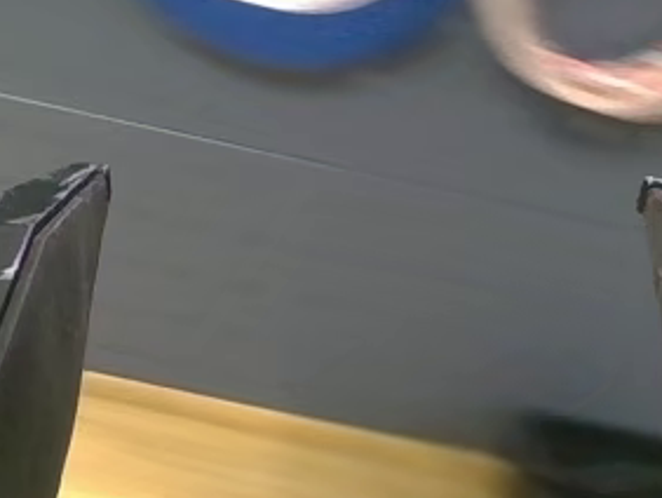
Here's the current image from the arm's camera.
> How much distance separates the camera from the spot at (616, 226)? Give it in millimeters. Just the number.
250
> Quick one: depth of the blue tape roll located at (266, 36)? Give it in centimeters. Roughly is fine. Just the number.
22
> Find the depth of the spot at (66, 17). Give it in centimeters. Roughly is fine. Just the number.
23
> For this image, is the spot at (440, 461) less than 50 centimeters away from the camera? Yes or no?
yes
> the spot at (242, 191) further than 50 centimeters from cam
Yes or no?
no
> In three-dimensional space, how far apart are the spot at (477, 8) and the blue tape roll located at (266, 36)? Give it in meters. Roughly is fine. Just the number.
0.05
